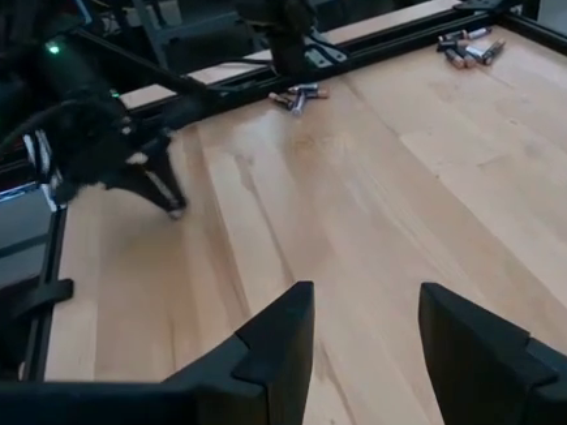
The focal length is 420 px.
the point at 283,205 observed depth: 18.8 inches.
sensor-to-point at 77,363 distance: 15.2 inches.
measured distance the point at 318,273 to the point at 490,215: 7.0 inches.
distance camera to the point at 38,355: 15.9 inches.
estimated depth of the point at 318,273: 15.5 inches.
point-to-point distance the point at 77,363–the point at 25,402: 15.7 inches.
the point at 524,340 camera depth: 2.7 inches.
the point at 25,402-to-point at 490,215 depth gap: 14.1 inches.
